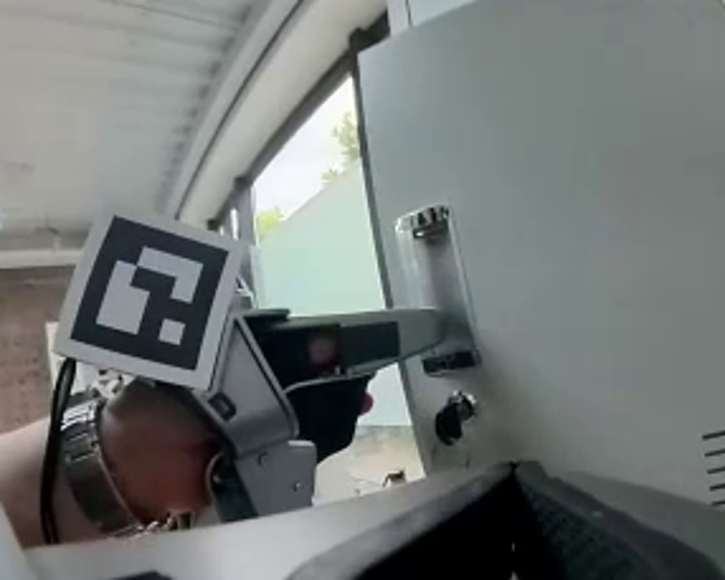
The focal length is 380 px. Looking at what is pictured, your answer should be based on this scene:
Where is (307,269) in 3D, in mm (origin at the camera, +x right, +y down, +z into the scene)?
(-301, -110, 2220)

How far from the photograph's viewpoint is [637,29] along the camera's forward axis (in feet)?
0.540

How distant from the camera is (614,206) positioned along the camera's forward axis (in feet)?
0.607

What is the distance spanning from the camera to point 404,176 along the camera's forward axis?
11.01 inches

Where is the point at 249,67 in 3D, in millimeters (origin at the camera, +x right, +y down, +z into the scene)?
(-684, -1178, 2026)

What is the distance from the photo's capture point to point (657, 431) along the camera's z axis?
0.567 ft

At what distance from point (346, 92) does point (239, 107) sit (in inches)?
28.79

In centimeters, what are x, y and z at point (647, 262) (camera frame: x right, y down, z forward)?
(15.8, -1.5, 17.3)

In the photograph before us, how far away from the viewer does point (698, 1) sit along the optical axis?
132 mm

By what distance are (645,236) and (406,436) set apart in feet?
5.245

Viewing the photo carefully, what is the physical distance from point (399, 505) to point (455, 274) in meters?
0.185

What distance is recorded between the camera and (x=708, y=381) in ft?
0.492

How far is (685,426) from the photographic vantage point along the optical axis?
0.526ft

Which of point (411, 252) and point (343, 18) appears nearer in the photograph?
point (411, 252)

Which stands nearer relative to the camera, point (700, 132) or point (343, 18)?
point (700, 132)

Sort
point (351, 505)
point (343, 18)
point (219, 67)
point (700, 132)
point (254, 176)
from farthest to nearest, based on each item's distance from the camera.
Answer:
point (254, 176)
point (219, 67)
point (343, 18)
point (700, 132)
point (351, 505)

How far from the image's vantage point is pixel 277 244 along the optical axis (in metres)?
2.571

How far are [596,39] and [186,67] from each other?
8.773 ft

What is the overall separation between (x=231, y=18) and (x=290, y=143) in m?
0.796

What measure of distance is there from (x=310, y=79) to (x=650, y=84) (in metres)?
2.196

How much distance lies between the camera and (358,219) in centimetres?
176.7

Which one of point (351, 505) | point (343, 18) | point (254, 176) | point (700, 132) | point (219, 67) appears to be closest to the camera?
point (351, 505)

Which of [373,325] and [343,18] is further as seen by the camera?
[343,18]
